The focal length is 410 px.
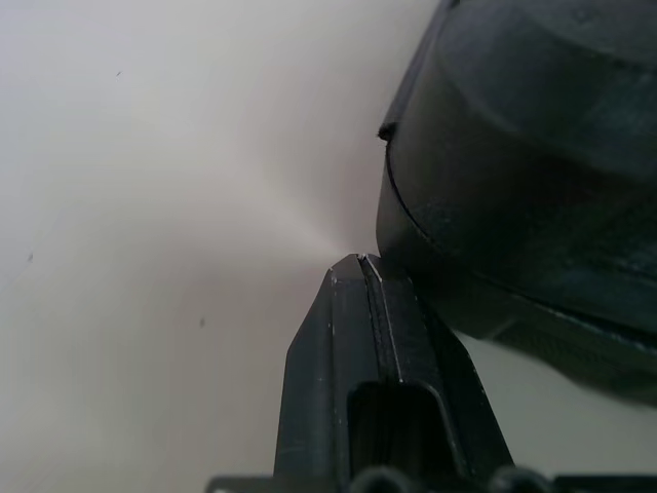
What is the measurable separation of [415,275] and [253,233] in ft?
0.152

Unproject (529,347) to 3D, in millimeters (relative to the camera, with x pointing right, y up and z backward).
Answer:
(38, -19, -76)

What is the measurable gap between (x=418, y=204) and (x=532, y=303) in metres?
0.025

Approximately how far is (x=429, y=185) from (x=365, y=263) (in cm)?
1.9

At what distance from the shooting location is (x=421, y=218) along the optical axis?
0.234 ft

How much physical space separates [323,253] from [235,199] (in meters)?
0.028

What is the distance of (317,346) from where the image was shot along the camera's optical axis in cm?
6.4

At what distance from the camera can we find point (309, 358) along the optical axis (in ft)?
0.206

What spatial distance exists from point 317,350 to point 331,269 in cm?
1.7

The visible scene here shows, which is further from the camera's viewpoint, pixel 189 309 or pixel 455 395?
pixel 189 309

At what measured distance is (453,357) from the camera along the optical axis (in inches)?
2.45

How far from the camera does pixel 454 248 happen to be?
6.7 cm

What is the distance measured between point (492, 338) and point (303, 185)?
6.0 cm

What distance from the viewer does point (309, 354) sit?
6.3cm

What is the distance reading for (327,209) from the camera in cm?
10.8

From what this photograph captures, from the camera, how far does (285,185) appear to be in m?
0.111

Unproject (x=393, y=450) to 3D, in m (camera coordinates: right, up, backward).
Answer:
(0.010, -0.030, -0.060)

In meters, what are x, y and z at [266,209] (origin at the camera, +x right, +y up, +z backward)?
(-0.016, 0.010, -0.108)

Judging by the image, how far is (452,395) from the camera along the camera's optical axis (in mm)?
59

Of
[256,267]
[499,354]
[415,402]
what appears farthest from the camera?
[256,267]

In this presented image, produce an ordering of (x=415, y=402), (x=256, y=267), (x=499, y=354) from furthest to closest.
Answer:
(x=256, y=267) > (x=499, y=354) > (x=415, y=402)

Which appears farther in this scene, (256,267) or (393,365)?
(256,267)

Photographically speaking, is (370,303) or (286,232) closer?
(370,303)
